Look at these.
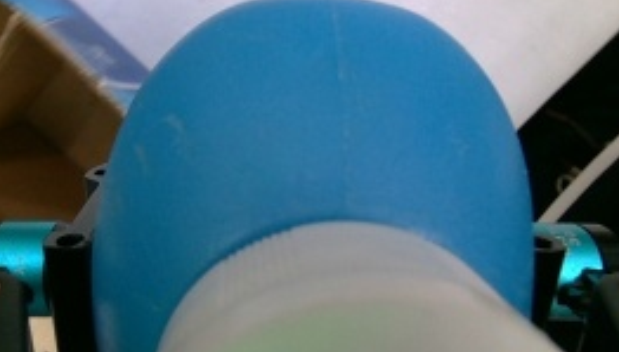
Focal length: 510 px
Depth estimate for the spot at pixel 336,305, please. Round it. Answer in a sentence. From where the picture was taken, the spot at pixel 336,305 is about 6 cm away.
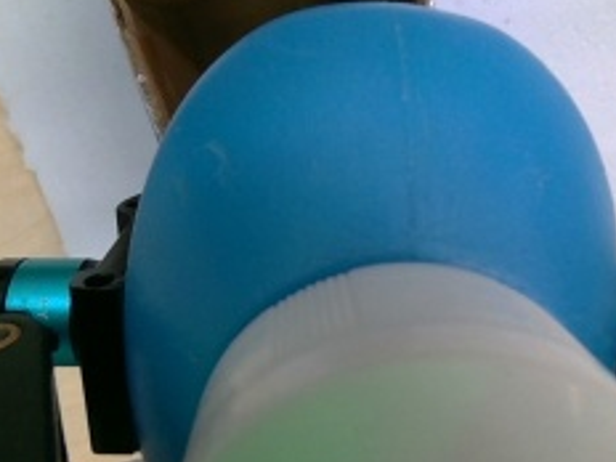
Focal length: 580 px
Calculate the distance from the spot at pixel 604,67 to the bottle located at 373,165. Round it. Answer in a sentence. Taking depth into account, the spot at pixel 604,67 and the bottle located at 373,165 are 34 cm apart.
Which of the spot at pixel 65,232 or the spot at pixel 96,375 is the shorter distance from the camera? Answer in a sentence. Of the spot at pixel 65,232 and the spot at pixel 96,375, the lower depth value goes to the spot at pixel 96,375.
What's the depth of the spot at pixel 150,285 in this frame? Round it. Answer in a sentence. Relative to the camera, the spot at pixel 150,285 sits at a depth of 9 cm.
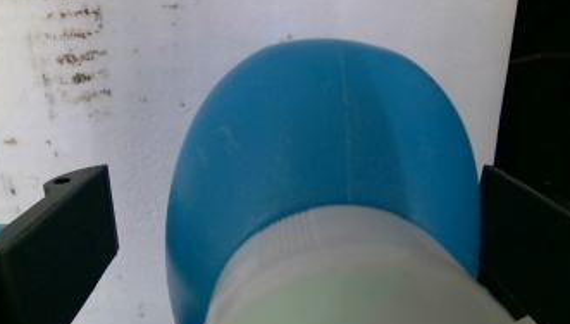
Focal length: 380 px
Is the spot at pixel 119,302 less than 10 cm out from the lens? No
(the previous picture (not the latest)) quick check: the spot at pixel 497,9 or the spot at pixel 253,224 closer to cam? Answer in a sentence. Between the spot at pixel 497,9 and the spot at pixel 253,224, the one closer to the camera is the spot at pixel 253,224.
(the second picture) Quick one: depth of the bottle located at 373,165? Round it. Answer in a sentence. The image puts the bottle located at 373,165 at a depth of 8 cm.
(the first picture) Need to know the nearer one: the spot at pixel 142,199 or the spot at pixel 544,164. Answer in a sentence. The nearer to the camera, of the spot at pixel 142,199 and the spot at pixel 544,164, is the spot at pixel 142,199.
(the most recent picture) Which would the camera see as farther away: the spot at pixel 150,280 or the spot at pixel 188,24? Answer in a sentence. Between the spot at pixel 150,280 and the spot at pixel 188,24, the one lying at greater depth is the spot at pixel 150,280.
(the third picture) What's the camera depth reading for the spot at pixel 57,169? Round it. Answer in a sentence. The image puts the spot at pixel 57,169 at a depth of 22 cm.
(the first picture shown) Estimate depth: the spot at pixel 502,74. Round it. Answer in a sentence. As far as I can tell, the spot at pixel 502,74 is 42 cm from the camera.
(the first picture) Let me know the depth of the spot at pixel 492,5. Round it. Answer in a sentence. From where the picture was taken, the spot at pixel 492,5 is about 41 cm away.
